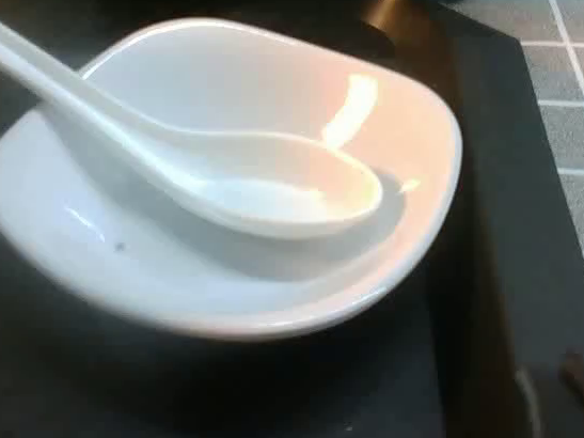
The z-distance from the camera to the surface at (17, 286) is 28.2 cm.
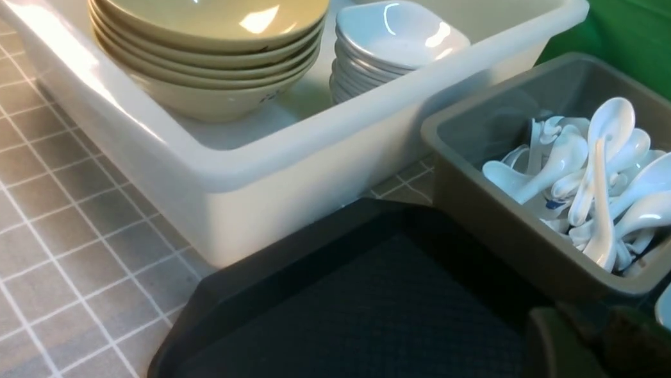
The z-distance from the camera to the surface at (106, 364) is 42.0 cm.
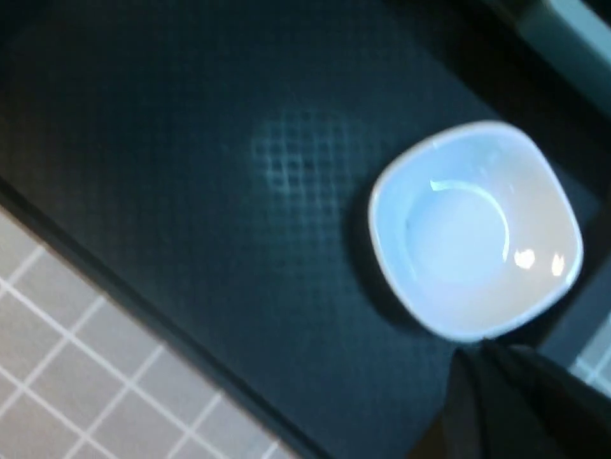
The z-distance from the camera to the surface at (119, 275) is 35.3 cm.
